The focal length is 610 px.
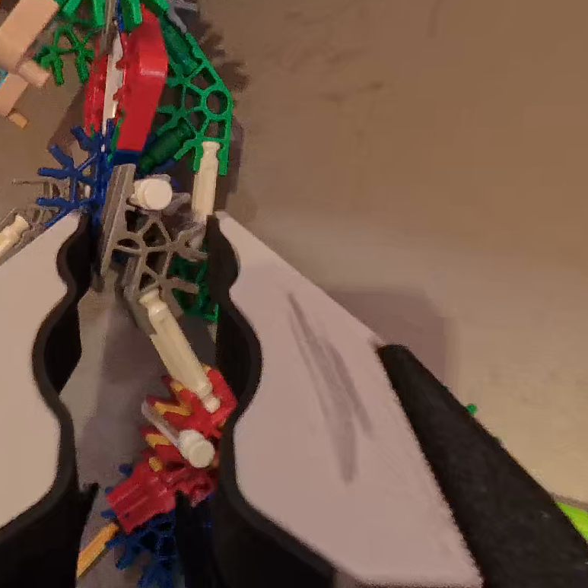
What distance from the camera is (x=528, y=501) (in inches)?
3.13

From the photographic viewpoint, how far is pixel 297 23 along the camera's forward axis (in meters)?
0.20

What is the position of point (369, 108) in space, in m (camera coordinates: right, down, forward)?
(0.019, -0.054, 0.187)

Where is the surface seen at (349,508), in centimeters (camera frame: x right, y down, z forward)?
(0.5, 2.4, 7.4)

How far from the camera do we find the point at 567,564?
0.241 ft

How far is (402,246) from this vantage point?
0.18m

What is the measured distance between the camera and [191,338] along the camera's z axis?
0.17 meters

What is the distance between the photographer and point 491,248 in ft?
0.56

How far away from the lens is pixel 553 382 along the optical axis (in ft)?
0.53

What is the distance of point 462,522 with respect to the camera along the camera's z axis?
0.247ft

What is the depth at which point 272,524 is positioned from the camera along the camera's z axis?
0.07m
